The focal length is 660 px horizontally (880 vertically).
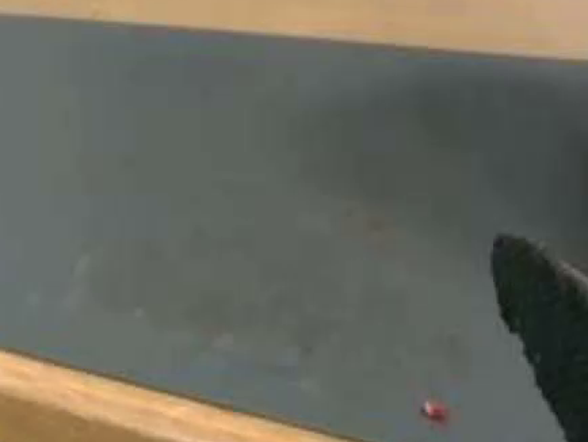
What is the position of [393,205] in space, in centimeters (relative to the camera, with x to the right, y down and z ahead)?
(5.0, -0.6, 36.2)

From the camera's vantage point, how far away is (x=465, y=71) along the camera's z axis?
53.6 cm

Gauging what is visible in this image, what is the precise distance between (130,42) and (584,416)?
0.516 metres

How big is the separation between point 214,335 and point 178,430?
42mm

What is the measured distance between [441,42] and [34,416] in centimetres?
45.3

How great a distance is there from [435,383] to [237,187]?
0.481 ft

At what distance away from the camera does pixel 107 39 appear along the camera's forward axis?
22.71 inches

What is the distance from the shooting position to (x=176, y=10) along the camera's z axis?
2.187ft

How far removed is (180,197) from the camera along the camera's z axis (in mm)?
355

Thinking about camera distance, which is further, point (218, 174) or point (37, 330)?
point (218, 174)

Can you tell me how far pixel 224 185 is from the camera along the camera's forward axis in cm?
36.9

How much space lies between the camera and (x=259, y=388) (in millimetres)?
251

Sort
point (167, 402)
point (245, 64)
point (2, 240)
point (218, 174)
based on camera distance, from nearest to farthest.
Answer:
point (167, 402)
point (2, 240)
point (218, 174)
point (245, 64)

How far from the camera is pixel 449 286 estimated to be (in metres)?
0.309

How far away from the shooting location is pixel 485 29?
0.634 meters

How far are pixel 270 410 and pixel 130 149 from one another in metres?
0.197

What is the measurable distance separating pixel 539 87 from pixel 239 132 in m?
0.227

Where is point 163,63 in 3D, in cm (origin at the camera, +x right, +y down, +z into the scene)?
(-10.5, -9.6, 52.5)

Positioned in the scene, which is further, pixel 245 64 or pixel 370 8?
pixel 370 8

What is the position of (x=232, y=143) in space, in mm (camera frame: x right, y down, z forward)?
(-39, -36, 412)

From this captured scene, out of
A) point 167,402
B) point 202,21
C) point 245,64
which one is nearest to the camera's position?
point 167,402

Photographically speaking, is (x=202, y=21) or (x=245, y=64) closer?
(x=245, y=64)

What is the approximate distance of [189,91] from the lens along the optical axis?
1.565 feet
